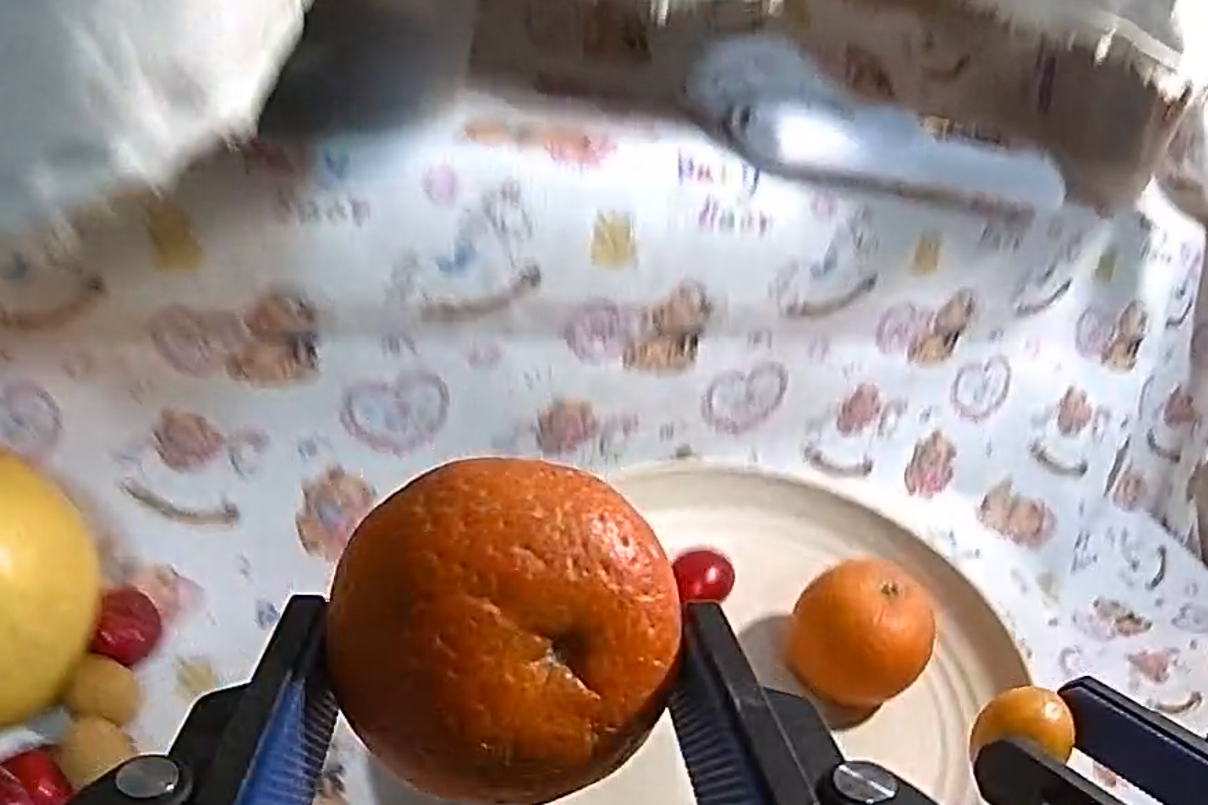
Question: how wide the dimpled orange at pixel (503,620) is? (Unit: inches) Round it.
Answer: Roughly 2 inches.

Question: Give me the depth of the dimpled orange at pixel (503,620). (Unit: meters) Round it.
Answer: 0.10 meters from the camera.

